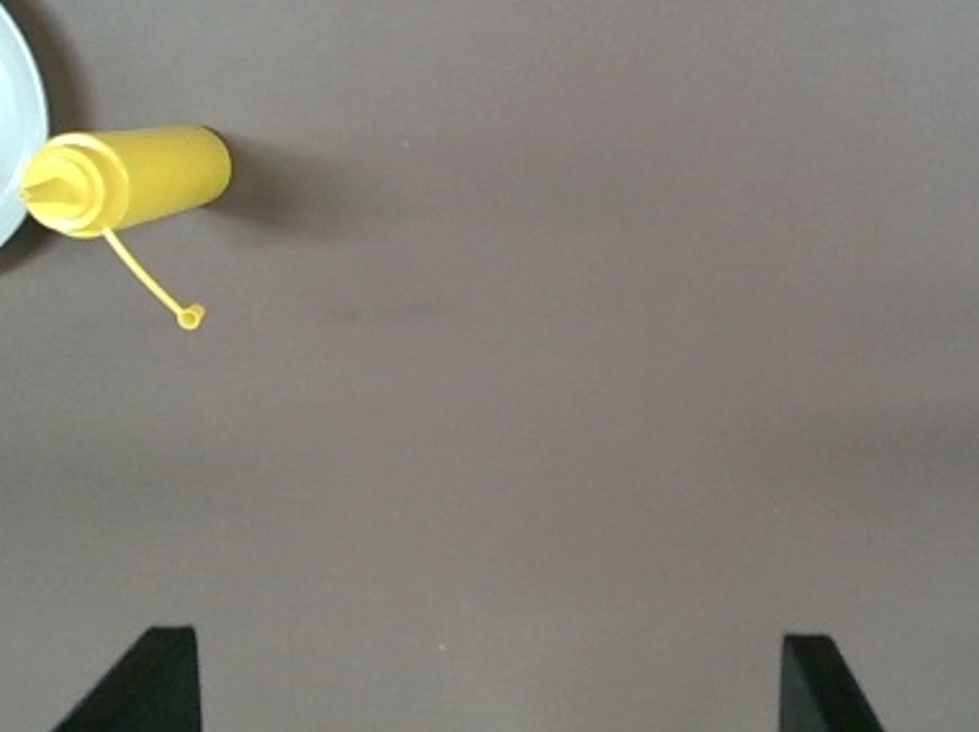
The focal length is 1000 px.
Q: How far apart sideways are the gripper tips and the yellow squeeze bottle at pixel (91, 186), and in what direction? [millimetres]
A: Left: 194 mm
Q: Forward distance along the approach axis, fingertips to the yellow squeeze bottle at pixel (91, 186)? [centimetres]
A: Roughly 28.3 cm
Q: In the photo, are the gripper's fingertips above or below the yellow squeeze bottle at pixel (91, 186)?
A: Below
